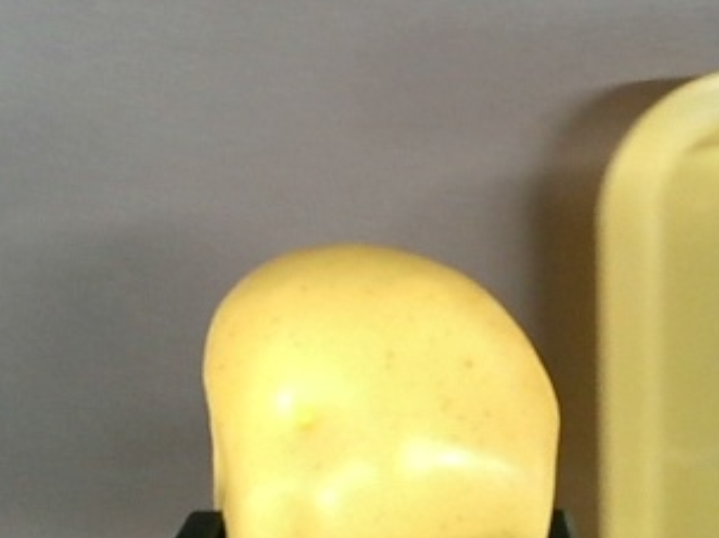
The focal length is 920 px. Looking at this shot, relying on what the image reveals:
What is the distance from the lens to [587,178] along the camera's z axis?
23.9 cm

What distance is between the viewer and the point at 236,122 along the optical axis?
234mm

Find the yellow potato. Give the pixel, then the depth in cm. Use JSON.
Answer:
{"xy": [371, 503], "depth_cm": 13.0}

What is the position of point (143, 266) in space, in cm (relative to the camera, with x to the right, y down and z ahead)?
(-5.5, -0.1, 24.3)

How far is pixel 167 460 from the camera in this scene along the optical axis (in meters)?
0.257

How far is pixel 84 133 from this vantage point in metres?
0.234

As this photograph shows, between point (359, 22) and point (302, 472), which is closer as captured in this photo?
point (302, 472)

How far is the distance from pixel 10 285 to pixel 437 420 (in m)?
0.152

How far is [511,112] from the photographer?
9.19 inches

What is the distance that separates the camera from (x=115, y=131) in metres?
0.234

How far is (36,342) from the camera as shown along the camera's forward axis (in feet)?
0.813

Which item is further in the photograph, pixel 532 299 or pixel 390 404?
pixel 532 299

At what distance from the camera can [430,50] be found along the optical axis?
0.229 metres

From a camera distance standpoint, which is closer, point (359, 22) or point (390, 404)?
point (390, 404)

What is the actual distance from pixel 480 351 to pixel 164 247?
0.126 metres

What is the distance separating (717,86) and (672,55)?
0.80 inches

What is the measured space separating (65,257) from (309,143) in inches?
2.72

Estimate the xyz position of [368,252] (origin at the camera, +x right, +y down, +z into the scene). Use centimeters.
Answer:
(0.2, -0.3, 14.6)
